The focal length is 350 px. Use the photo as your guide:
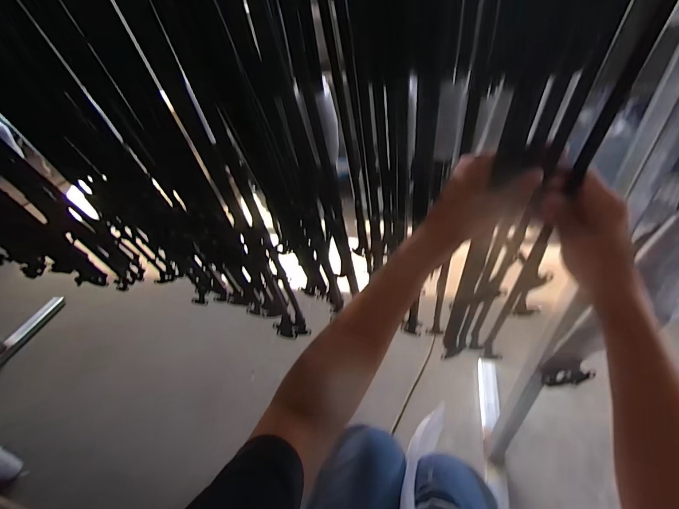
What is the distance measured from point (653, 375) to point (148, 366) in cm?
136.0

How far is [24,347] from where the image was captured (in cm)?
128.5

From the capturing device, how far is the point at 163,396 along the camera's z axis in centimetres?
127.2

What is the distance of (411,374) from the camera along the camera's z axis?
109.4 centimetres

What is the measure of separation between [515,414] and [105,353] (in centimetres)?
121.2

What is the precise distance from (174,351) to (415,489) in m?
1.084

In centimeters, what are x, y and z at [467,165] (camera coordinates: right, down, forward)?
(10.7, -7.3, 30.0)

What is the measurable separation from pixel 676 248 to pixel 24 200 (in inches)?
32.51

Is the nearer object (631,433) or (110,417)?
(631,433)

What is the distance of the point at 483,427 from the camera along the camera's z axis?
3.179ft

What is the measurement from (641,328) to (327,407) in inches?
10.01

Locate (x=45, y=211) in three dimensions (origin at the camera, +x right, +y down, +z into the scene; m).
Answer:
(-0.490, -0.071, 0.584)

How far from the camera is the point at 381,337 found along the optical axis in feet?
1.055

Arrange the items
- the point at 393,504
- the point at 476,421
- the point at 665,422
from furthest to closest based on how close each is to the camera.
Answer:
the point at 476,421, the point at 393,504, the point at 665,422

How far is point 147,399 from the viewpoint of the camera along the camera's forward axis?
121.8 centimetres

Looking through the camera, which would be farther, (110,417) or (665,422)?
(110,417)

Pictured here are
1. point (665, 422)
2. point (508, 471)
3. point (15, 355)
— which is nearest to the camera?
point (665, 422)

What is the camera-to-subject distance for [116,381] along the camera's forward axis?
1.152 meters

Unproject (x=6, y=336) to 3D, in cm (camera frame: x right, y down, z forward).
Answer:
(-113.1, 28.2, 116.5)

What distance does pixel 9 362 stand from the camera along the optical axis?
123.0 centimetres

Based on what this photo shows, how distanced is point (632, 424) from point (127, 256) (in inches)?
31.18

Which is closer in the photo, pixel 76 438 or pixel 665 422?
pixel 665 422

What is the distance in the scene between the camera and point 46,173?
0.573m
